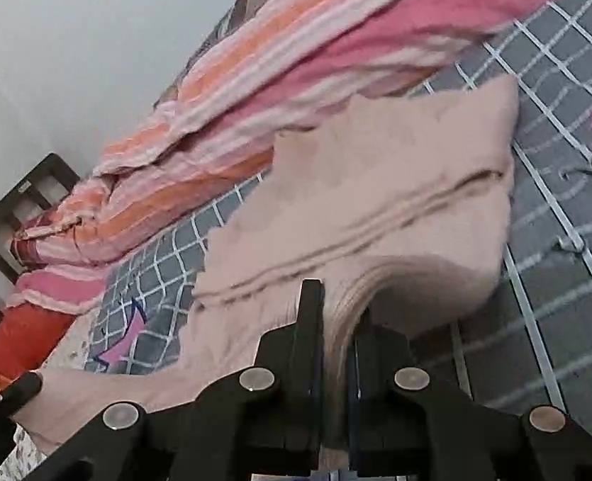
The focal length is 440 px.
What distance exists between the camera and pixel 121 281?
721 mm

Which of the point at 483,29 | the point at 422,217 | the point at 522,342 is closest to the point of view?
the point at 522,342

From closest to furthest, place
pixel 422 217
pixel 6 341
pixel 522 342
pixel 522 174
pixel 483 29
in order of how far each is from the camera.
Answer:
pixel 522 342, pixel 522 174, pixel 422 217, pixel 483 29, pixel 6 341

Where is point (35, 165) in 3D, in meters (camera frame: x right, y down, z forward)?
(-0.915, -0.229, 1.317)

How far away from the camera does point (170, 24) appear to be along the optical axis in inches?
37.56

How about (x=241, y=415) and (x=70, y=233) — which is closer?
(x=241, y=415)

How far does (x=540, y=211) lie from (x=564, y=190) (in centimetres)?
2.2

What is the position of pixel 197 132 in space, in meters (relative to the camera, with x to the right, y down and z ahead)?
(-0.158, -0.168, 0.667)

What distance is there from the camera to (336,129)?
52.2 cm

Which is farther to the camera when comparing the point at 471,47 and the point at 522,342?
the point at 471,47

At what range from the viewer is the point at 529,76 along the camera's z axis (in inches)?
14.14

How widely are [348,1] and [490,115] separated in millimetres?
252

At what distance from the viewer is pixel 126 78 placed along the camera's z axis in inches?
43.13

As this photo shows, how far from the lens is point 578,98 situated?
29.4 cm

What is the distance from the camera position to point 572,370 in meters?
0.17

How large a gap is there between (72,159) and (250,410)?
4.981ft

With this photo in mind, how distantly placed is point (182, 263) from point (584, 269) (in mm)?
545

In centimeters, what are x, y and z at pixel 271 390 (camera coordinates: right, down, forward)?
(-0.5, 2.9, 8.1)

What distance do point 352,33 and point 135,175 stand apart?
1.602ft

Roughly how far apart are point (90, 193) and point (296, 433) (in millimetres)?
1010

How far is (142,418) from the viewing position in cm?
7.4

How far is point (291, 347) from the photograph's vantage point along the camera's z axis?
9.6cm
